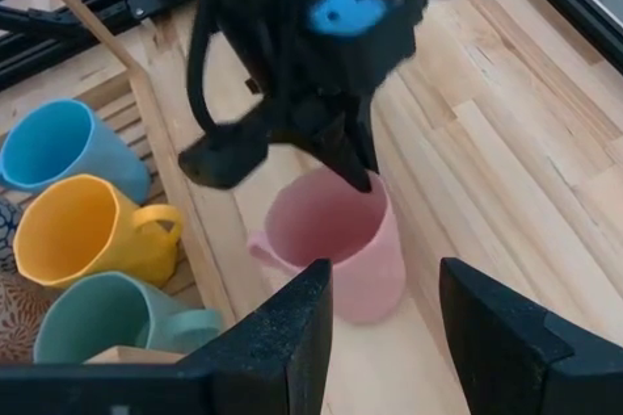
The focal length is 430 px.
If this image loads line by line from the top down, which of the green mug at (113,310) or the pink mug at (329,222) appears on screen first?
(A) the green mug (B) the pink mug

(B)

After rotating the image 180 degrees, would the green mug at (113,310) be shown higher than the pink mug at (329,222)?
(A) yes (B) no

(A)

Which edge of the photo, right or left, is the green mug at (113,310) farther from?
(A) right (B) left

(A)

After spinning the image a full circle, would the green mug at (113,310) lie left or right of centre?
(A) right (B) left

(B)

